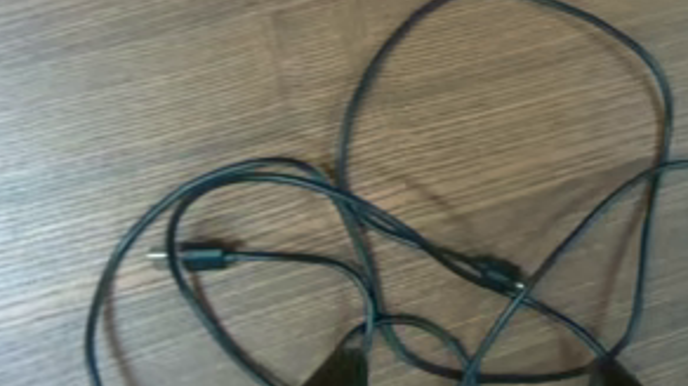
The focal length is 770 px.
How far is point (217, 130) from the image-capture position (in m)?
0.33

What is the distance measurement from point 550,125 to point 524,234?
0.05 m

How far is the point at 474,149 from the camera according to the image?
32.9 cm

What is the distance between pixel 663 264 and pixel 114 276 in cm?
23.3

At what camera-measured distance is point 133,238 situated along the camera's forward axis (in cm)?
32.8

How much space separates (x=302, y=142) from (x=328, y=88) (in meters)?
0.03

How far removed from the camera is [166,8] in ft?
1.07

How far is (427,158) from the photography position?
32.8 centimetres

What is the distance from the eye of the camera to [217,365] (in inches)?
13.03

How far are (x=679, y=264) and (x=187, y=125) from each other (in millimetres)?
223

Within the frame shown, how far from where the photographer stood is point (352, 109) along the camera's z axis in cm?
32.4

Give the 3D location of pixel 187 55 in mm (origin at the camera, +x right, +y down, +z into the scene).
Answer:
(-63, -57, 325)

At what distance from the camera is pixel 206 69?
32.6cm

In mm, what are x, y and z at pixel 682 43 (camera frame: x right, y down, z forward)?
(155, -68, 328)

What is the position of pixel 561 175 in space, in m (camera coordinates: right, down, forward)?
(0.096, -0.007, 0.329)

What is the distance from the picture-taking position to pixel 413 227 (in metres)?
0.33
